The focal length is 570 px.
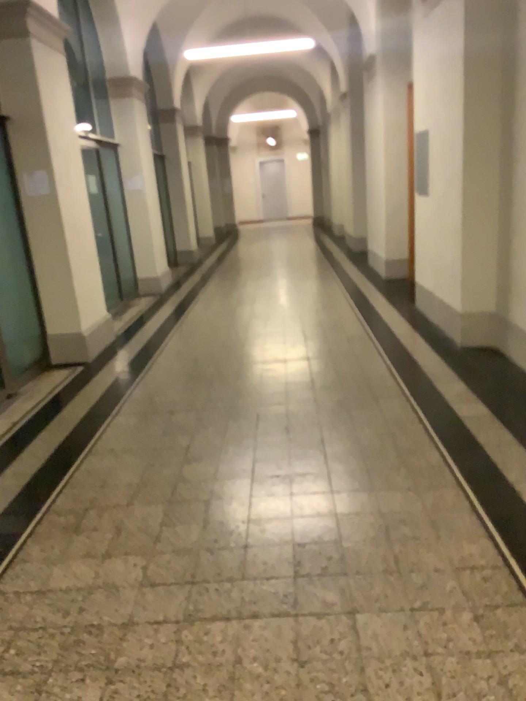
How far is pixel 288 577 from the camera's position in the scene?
220cm

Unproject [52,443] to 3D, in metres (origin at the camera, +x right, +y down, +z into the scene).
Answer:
(-1.32, 0.64, 3.61)

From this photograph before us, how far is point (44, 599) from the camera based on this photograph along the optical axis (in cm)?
219

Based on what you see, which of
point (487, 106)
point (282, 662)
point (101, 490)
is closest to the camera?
point (282, 662)

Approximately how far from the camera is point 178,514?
106 inches

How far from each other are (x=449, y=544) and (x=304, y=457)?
1.01 m

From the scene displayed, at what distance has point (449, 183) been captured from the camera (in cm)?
489

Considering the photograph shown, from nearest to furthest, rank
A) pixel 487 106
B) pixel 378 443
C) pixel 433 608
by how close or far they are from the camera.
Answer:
1. pixel 433 608
2. pixel 378 443
3. pixel 487 106

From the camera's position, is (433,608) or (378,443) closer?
(433,608)

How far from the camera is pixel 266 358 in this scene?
4.89m

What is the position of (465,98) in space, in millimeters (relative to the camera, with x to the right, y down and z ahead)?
(1551, -1858, 4352)

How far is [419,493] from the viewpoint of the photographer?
2.70 m

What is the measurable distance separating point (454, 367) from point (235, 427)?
5.90 ft

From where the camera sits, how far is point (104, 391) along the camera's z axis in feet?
14.6

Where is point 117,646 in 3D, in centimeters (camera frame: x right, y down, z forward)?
(-49, 103, 194)

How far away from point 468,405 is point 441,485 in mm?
1003

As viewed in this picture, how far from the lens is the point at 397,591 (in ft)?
6.80

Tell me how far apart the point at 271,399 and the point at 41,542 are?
1857 mm

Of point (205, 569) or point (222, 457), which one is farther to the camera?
point (222, 457)

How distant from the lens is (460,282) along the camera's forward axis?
15.6ft

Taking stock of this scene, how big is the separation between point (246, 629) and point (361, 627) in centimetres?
39

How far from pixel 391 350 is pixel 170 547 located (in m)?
2.90
